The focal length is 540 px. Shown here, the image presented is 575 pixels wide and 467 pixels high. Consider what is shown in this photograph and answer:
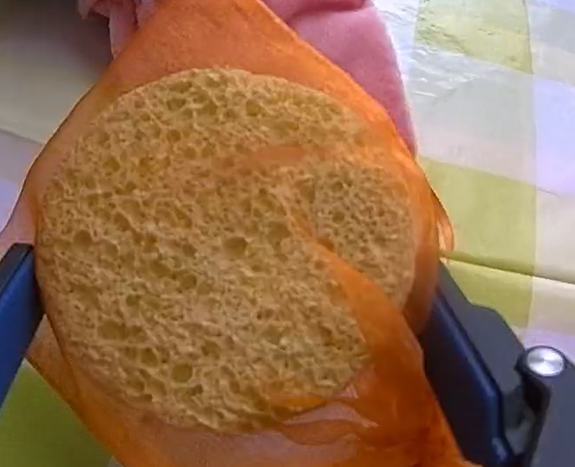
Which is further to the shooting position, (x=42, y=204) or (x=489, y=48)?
(x=489, y=48)

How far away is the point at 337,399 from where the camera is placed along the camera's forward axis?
95 mm

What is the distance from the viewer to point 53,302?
97 millimetres

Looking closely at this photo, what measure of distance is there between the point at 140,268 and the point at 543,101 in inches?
7.10

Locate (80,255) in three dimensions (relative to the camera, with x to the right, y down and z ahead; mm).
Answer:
(-40, 5, 99)

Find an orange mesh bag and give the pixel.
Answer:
[303, 458]

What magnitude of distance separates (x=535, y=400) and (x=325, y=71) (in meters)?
0.077

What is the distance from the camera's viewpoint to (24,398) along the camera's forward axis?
0.471 ft

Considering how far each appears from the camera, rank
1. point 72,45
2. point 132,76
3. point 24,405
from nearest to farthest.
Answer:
point 132,76 < point 24,405 < point 72,45

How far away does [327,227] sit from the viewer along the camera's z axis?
3.94 inches

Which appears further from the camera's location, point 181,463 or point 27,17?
point 27,17

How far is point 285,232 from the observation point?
100 mm

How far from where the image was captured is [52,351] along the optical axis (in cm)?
10.6

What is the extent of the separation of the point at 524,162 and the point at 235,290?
0.140 m

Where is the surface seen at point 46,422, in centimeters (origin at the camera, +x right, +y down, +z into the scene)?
(-6.7, 5.9, 14.2)

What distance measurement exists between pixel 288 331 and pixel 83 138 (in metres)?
0.058

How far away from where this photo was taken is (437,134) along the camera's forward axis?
0.193 meters

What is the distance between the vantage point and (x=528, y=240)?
0.177 meters

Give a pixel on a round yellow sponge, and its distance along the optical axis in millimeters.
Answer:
(224,239), 99 millimeters
